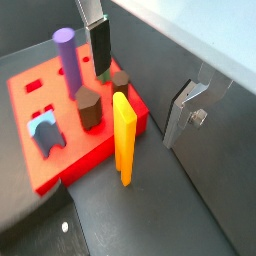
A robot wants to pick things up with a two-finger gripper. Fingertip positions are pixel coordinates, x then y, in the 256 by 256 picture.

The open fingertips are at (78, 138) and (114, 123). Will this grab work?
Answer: No

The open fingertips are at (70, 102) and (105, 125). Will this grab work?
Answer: No

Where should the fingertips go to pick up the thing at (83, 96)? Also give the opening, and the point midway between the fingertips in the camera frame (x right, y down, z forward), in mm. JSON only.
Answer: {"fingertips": [[73, 119], [108, 107]], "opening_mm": 63, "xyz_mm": [-61, -20, 285]}

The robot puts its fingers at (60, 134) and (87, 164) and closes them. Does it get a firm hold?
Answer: No

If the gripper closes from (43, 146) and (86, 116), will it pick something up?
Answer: No

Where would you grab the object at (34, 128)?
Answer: [[33, 147], [62, 126]]

